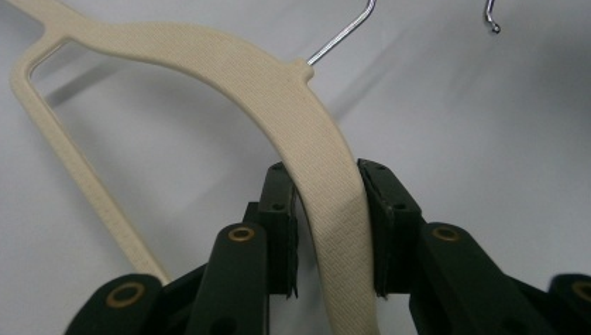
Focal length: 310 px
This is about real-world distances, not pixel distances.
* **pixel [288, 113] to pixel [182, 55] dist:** 1.4 in
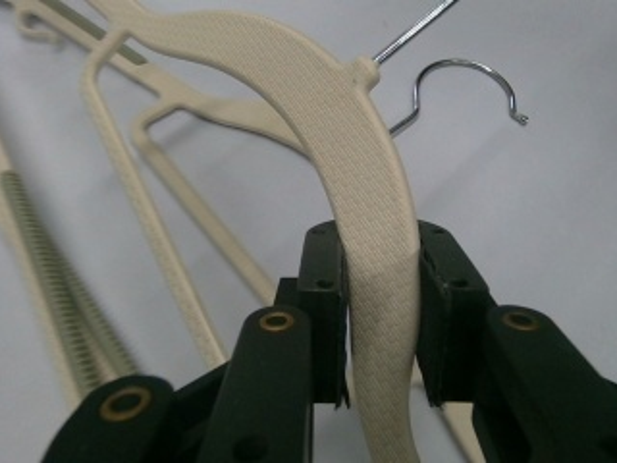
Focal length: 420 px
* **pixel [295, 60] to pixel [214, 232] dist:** 3.6 in
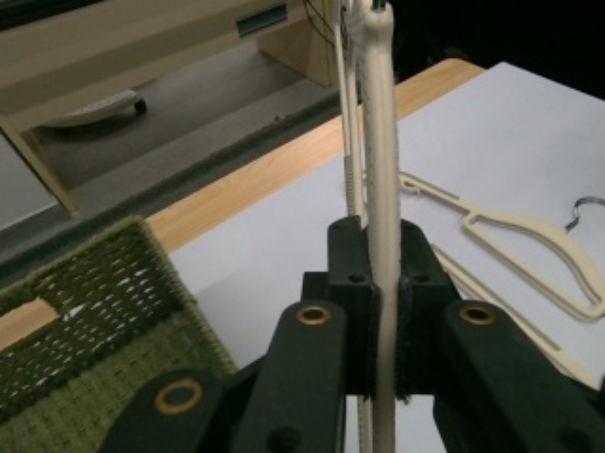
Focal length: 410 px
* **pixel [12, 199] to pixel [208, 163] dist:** 24.5 in
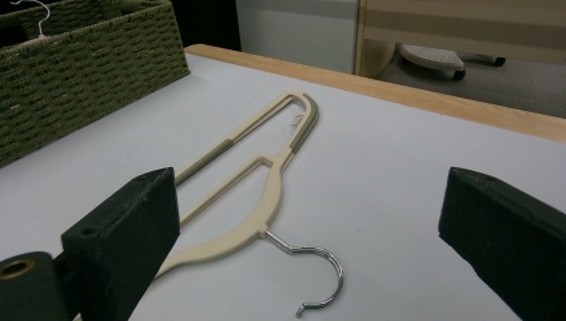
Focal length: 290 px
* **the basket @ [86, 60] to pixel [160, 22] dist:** 5.1 in
